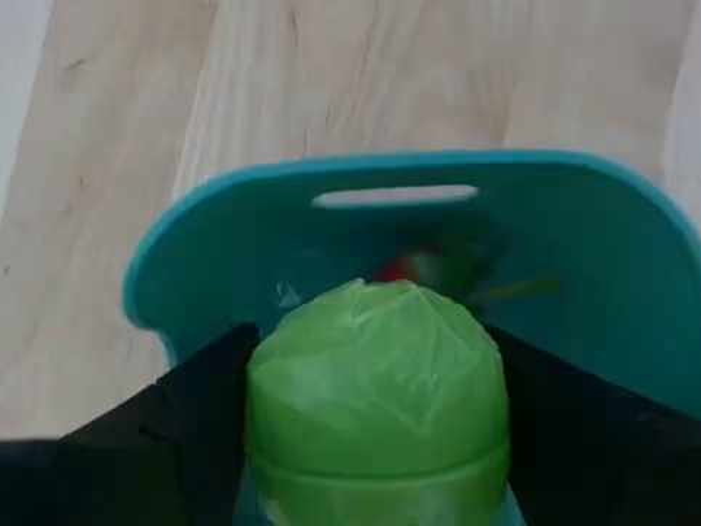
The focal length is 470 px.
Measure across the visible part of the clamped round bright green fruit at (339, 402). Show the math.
Real size ≈ 4.4 cm
Edges: (249, 402), (507, 402)
Size in the image = 507 − 249 = 258 px
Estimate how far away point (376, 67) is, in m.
0.139
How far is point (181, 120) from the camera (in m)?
0.139
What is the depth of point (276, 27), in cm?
13.9
